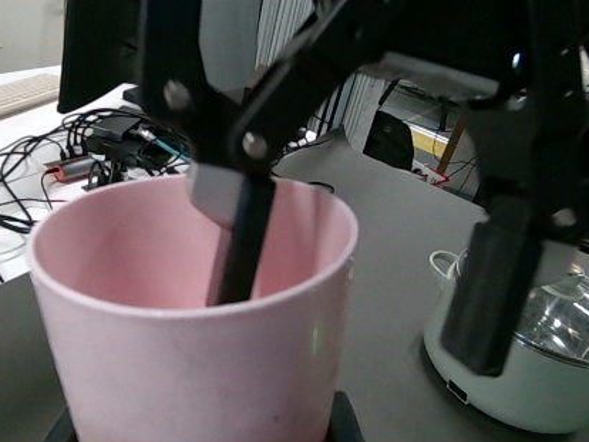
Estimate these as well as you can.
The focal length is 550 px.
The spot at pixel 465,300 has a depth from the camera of 0.17 m.
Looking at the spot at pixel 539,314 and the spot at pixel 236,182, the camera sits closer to the spot at pixel 236,182.
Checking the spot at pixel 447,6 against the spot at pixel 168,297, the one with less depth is the spot at pixel 447,6.
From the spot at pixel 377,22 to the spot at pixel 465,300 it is 0.09 m.
